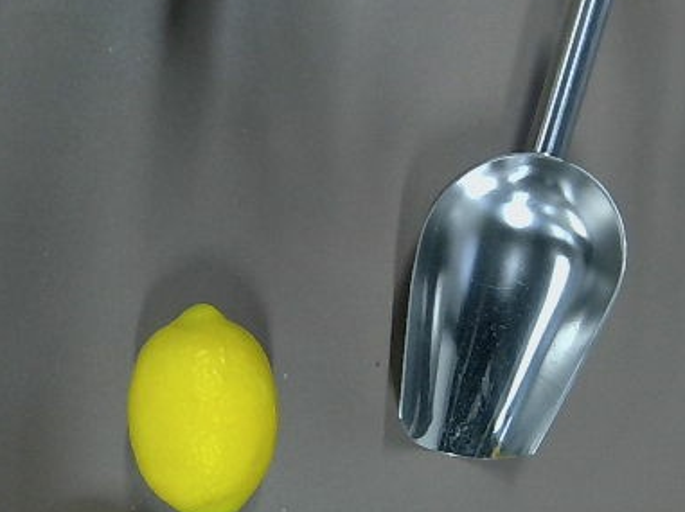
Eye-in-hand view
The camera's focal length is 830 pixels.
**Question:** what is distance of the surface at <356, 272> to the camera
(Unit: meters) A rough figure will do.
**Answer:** ~0.41 m

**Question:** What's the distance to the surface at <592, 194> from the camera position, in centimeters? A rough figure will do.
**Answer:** ~38 cm

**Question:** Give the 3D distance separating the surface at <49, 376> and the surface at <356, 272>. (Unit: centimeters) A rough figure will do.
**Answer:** ~15 cm

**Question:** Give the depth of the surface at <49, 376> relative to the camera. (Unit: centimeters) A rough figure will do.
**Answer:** ~38 cm

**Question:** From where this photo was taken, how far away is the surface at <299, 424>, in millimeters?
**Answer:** ~396 mm

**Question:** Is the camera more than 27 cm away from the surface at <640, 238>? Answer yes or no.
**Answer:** yes

